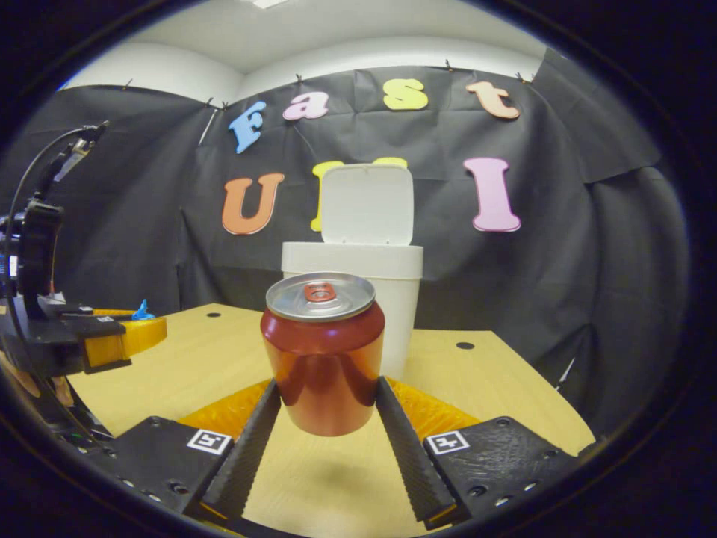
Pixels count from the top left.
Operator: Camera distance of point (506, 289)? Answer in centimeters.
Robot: 67.4
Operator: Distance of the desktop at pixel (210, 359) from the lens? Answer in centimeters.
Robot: 43.7
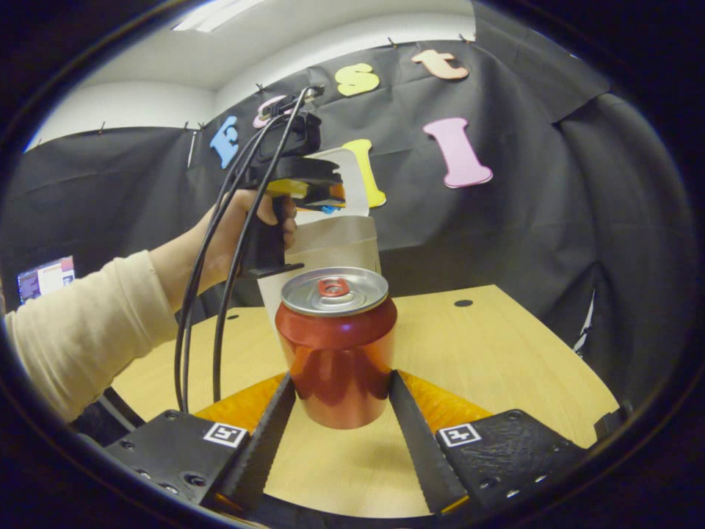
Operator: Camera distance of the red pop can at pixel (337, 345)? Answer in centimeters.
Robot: 9.6
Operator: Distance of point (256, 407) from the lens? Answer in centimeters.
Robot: 8.9
